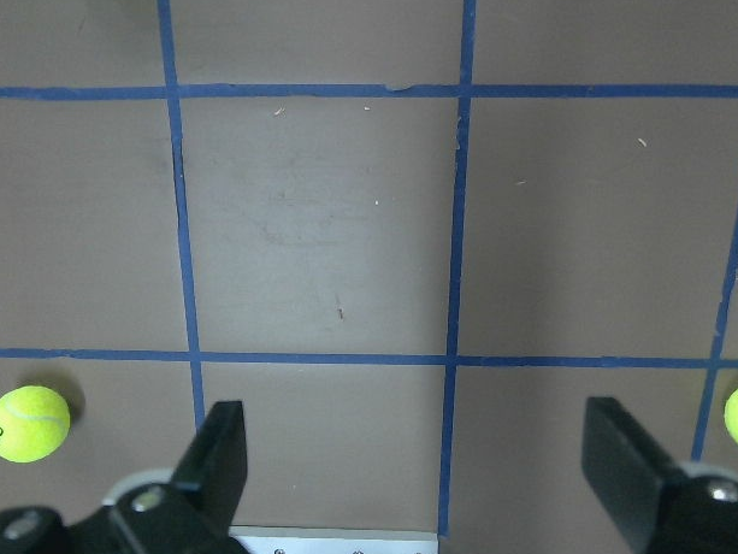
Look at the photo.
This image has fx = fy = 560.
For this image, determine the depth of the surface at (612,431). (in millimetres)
126

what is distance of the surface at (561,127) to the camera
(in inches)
18.0

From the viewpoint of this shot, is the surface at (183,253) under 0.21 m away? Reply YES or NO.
NO

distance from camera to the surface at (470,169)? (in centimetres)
47.0

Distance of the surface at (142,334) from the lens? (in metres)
0.525

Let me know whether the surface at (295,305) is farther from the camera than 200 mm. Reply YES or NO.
YES

